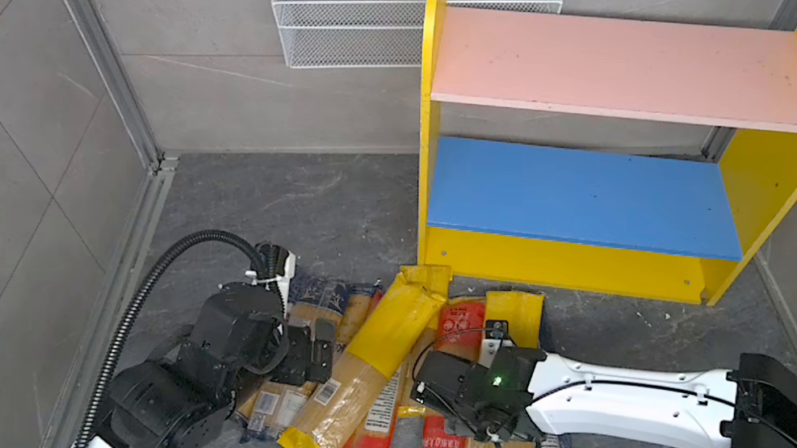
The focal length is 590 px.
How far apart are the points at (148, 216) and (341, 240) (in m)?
0.396
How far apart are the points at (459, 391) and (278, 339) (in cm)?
20.2
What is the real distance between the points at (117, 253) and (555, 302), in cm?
82.7
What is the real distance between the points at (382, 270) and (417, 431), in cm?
29.0
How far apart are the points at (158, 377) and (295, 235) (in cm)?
62.1
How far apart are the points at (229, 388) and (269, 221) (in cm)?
62.9
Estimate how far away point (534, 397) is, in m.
0.554
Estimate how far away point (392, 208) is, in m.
1.140
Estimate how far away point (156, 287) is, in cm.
47.6
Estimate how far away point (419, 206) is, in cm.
90.9
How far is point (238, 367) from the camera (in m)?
0.517
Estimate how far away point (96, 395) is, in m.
0.449
